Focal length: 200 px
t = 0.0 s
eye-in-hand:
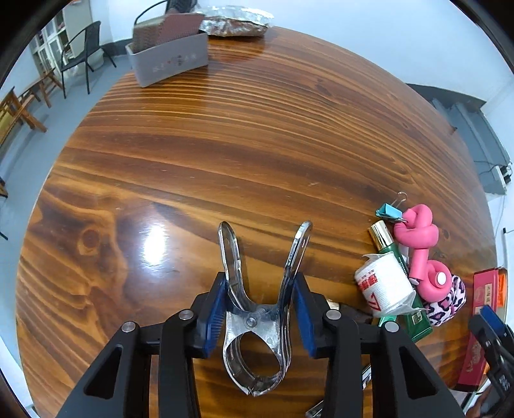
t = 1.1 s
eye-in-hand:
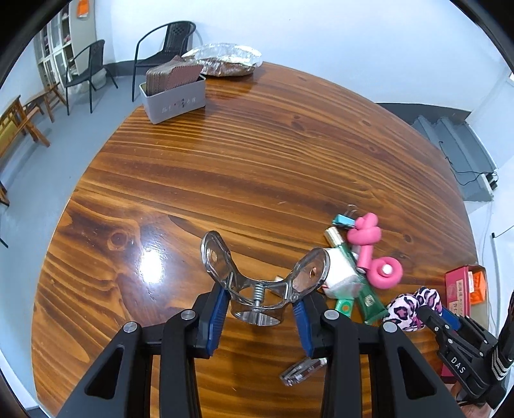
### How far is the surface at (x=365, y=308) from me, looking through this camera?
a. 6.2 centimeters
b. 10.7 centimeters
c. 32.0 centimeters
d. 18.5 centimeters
d. 18.5 centimeters

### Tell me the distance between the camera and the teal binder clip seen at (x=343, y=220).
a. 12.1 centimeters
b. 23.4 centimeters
b. 23.4 centimeters

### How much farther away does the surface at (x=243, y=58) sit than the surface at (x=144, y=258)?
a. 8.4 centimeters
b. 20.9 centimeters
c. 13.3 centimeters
b. 20.9 centimeters

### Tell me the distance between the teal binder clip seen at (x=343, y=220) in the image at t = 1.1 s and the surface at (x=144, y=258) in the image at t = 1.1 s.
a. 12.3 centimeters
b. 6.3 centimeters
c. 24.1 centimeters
c. 24.1 centimeters

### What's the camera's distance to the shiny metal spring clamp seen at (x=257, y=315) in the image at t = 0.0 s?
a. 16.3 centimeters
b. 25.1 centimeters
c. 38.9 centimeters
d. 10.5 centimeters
d. 10.5 centimeters

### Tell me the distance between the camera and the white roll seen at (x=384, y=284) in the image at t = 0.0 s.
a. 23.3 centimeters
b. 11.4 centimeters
b. 11.4 centimeters

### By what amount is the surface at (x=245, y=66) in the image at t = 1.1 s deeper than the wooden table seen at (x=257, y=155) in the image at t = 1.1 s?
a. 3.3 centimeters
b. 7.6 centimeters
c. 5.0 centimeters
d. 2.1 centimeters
b. 7.6 centimeters

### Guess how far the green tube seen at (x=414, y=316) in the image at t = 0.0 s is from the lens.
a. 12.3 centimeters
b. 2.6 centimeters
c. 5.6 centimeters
a. 12.3 centimeters

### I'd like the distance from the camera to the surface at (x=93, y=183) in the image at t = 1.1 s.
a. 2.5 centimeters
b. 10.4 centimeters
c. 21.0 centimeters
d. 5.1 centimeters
c. 21.0 centimeters

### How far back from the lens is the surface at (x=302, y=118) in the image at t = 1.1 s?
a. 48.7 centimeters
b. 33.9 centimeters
b. 33.9 centimeters

